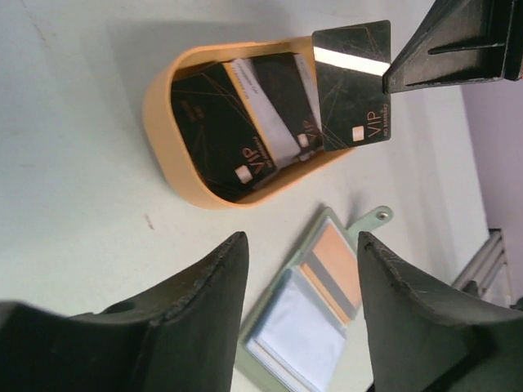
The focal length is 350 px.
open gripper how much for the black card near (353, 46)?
1.8 inches.
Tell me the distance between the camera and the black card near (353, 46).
9.1 inches.
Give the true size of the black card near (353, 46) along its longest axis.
3.2 inches.
